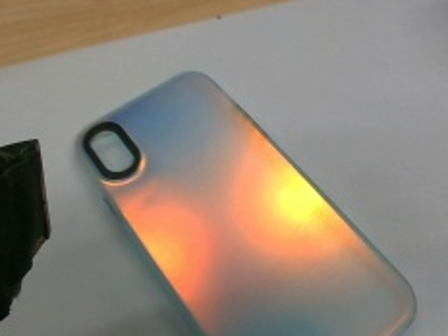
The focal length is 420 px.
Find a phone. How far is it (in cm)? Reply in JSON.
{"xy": [294, 300], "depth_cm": 15.7}
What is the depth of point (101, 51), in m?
0.232
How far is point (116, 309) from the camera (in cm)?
15.7
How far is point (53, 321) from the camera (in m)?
0.154
